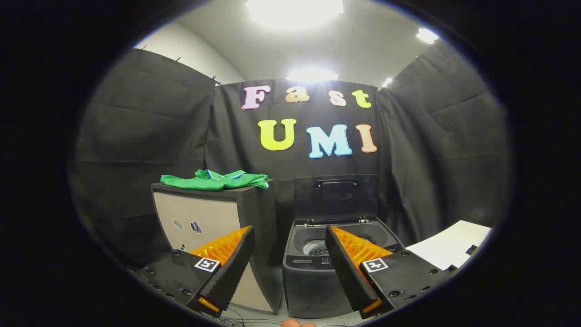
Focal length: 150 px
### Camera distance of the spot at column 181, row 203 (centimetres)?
Estimated at 30.8 cm.

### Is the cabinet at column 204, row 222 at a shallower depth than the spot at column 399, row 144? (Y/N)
Y

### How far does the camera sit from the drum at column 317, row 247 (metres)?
Estimated at 0.537 m.

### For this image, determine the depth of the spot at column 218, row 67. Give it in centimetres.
I'd say 147.4 cm.

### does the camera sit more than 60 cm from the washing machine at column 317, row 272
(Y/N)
N

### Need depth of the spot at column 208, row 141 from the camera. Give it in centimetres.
It's roughly 107.9 cm from the lens.

